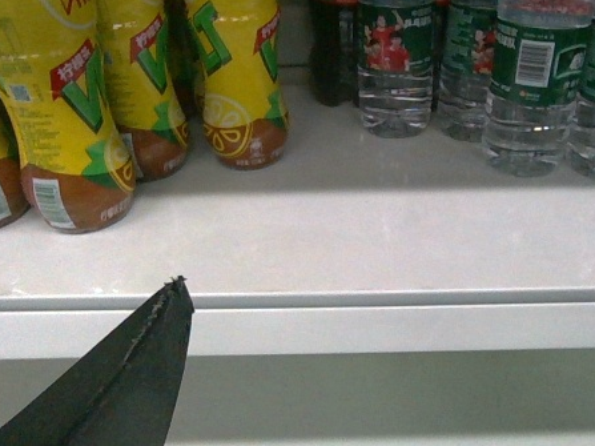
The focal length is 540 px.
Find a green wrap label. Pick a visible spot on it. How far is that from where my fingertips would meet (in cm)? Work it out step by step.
Where the fingertips would meet: at (406, 307), depth ≈ 10.0 cm
Green wrap label: at (538, 67), depth ≈ 36.3 cm
Forward = object depth - fingertip depth = 36.3 - 10.0 = 26.3 cm
Right of the fingertips ≈ 11.2 cm
Down from the fingertips ≈ -10.3 cm
Distance = sqrt(forward^2 + right^2 + down^2) = sqrt(26.3^2 + 11.2^2 + (-10.3)^2) = 30.4 cm
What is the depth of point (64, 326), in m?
0.296
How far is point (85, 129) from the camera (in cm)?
31.9
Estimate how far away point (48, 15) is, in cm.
27.7
